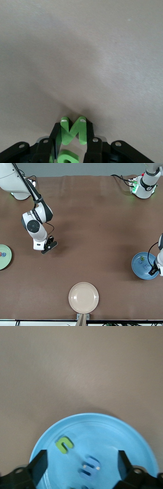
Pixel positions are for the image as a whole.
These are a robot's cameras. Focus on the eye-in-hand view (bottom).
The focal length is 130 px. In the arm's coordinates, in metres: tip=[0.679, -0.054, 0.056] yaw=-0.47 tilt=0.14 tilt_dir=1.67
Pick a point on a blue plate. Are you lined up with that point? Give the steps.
Blue plate: pixel (117, 434)
Where the gripper would land: (87, 447)
Gap right in the picture ≈ 0.049 m
Gap up in the picture ≈ 0.024 m
Picture right, in the arm's axes = (cos(yaw), sin(yaw)) = (cos(-0.47), sin(-0.47)) = (0.892, -0.453)
Picture up, in the arm's axes = (-sin(yaw), cos(yaw)) = (0.453, 0.892)
Move = gap right × picture right + gap up × picture up = 0.049 × (0.892, -0.453) + 0.024 × (0.453, 0.892) = (0.055, -0.001) m
New position = tip + move = (0.679, -0.054) + (0.055, -0.001) = (0.734, -0.055) m
Length of the move = √(0.055² + (-0.001)²) = 0.055 m
Lined up (within 0.02 m)? 0.055 ≥ 0.02, so no
